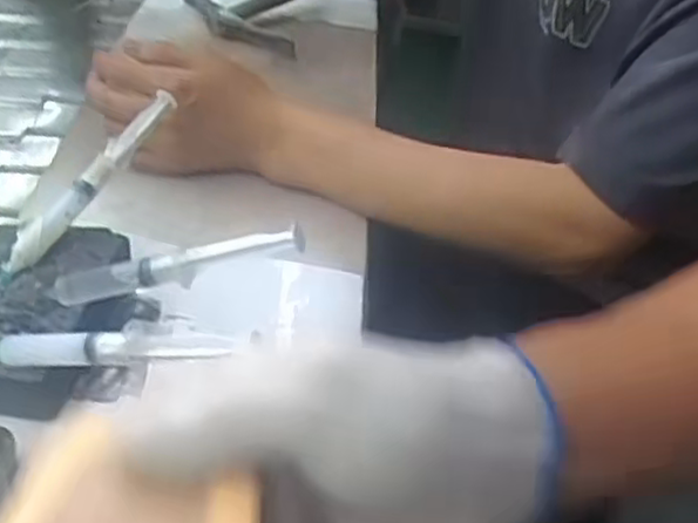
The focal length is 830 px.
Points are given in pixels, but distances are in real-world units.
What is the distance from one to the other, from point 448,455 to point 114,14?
87.9cm

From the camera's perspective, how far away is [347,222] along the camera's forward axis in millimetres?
618

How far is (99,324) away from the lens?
1.641 feet

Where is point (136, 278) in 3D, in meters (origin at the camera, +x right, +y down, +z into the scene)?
(-0.117, 0.009, 0.457)

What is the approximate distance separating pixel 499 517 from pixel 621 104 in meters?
0.360

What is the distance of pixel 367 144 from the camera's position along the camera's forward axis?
0.605m

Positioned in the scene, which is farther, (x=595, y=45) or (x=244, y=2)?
(x=244, y=2)

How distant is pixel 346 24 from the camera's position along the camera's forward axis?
916mm

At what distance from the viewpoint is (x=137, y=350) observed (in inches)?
16.14

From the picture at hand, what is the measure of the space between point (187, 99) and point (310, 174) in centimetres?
10.4

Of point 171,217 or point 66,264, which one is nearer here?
point 66,264

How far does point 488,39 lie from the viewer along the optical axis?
0.786m

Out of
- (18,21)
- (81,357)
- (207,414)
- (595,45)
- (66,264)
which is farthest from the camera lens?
(18,21)

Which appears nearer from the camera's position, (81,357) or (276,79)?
(81,357)

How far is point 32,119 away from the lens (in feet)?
2.632

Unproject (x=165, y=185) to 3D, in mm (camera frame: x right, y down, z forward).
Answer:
(-139, -58, 630)

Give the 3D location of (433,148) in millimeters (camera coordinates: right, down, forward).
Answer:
(61, -81, 600)

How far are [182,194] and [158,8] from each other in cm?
35.6

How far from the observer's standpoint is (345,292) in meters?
0.575

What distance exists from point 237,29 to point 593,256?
1.435 feet

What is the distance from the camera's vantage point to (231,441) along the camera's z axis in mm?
254

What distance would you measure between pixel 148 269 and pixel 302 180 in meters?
0.200

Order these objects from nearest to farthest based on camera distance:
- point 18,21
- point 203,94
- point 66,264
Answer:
point 66,264 → point 203,94 → point 18,21
